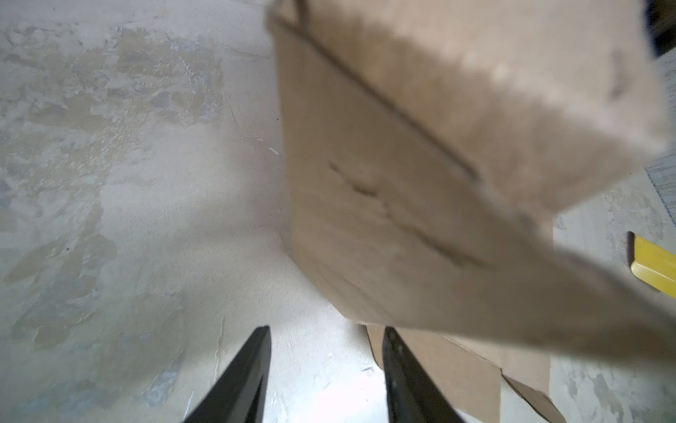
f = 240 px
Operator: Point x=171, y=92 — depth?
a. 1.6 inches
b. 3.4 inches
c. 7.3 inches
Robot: c
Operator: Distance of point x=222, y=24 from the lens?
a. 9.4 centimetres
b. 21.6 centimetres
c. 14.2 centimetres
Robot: b
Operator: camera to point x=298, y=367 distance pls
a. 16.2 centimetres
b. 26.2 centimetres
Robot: a
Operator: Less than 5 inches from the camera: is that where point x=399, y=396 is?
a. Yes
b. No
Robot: a
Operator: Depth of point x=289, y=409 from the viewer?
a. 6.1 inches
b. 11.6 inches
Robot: a
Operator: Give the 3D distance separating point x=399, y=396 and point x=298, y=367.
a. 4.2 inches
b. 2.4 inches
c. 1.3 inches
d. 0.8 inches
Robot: a
